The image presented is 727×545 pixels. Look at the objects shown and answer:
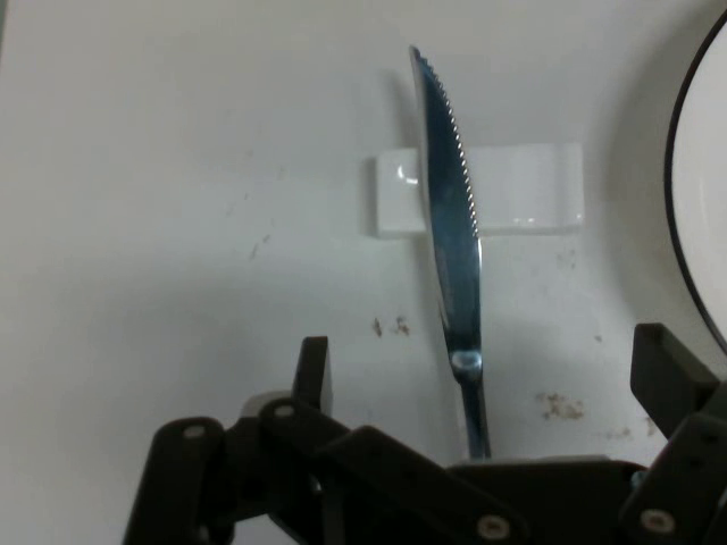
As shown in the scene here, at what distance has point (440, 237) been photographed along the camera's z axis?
242 millimetres

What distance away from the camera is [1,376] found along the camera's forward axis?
0.277 m

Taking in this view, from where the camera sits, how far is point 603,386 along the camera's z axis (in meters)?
0.246

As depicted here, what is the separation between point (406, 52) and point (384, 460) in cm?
19.3

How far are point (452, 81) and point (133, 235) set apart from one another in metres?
0.139

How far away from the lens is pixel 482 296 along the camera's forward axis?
0.254 metres

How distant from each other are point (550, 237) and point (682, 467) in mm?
155

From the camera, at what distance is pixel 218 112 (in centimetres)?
27.4

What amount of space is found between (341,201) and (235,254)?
46 mm

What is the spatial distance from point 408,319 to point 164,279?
0.320 ft

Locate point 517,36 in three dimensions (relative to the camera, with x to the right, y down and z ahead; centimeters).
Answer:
(5.7, -8.8, 26.0)

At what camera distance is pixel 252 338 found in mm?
265

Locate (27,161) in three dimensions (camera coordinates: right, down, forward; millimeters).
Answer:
(-137, -45, 282)

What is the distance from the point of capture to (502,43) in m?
0.261

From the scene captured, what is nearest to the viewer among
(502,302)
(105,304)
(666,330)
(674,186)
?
(666,330)

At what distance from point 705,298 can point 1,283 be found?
261 mm

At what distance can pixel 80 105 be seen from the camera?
0.923ft

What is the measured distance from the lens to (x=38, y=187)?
11.06 inches

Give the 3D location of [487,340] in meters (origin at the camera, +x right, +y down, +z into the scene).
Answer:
(0.045, 0.025, 0.253)

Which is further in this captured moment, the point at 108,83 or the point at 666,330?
the point at 108,83

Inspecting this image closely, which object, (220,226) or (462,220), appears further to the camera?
(220,226)

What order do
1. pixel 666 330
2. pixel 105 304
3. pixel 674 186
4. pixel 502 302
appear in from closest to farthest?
1. pixel 666 330
2. pixel 674 186
3. pixel 502 302
4. pixel 105 304

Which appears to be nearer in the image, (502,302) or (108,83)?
(502,302)
